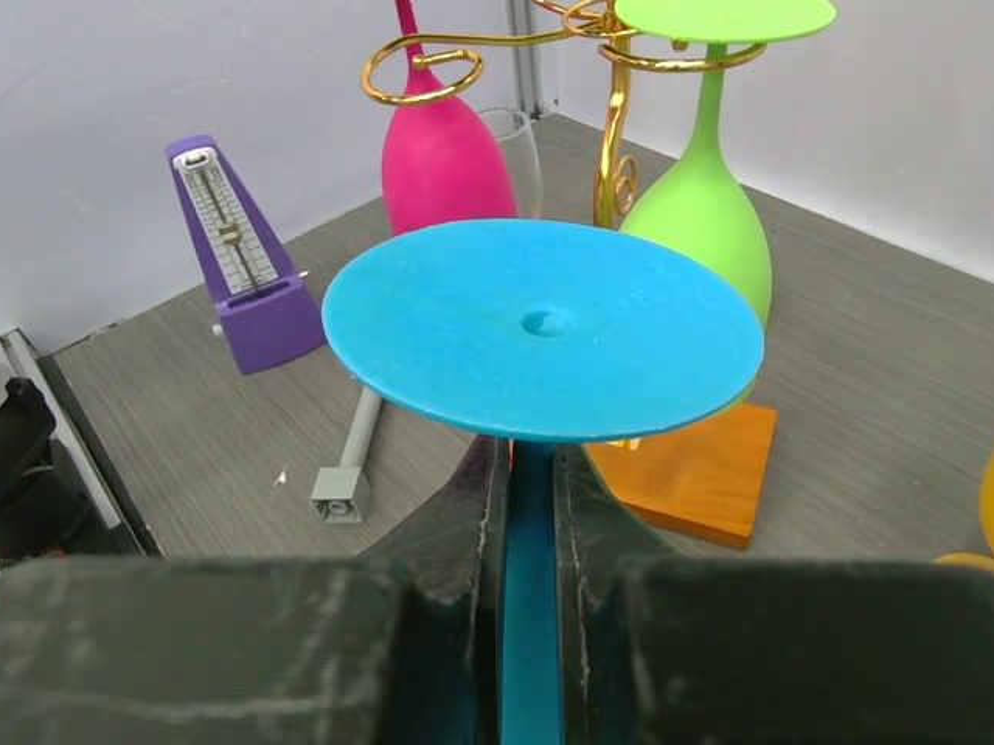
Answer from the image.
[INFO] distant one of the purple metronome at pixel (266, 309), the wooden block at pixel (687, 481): purple metronome
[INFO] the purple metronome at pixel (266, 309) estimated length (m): 0.21
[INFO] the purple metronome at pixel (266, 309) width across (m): 0.07
